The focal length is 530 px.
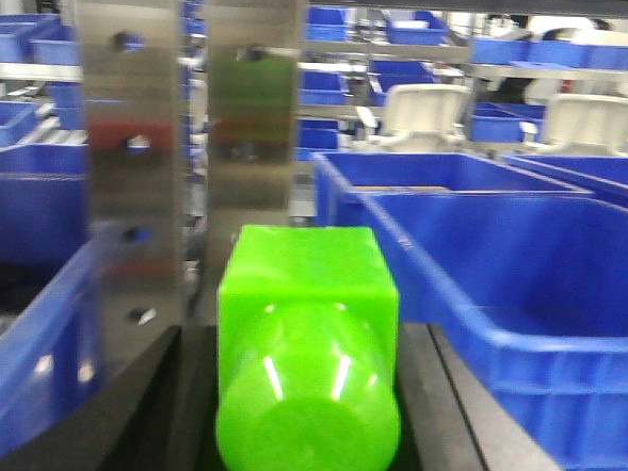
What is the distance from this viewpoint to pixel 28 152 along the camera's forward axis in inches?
37.17

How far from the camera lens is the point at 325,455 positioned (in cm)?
8.6

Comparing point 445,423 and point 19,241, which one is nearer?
point 445,423

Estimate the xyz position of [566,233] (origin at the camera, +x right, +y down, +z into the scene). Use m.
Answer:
(0.333, -0.003, 0.713)

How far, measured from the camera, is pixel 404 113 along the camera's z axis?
246.5 centimetres

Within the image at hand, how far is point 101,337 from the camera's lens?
31.8 centimetres

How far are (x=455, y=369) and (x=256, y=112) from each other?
183 mm

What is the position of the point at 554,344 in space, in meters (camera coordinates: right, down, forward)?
(0.129, 0.058, 0.293)

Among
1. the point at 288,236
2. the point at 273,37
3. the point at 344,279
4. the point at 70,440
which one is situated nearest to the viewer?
the point at 70,440

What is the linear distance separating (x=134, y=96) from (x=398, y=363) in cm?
19.0

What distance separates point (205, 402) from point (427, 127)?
2.540 meters

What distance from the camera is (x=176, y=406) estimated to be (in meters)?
0.098

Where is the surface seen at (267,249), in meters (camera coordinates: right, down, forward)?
(-0.010, 0.003, 0.114)

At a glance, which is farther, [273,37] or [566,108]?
[566,108]

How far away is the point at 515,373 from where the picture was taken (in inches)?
11.72

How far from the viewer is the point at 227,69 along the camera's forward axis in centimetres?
24.5

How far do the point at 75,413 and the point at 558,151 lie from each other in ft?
8.951

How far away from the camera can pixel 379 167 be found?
1.134 m

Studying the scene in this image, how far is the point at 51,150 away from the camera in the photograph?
96.2cm

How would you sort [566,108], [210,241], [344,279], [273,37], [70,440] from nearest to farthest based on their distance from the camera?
[70,440] < [344,279] < [273,37] < [210,241] < [566,108]

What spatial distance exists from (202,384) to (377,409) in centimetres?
3.6

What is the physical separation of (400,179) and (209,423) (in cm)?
107.8
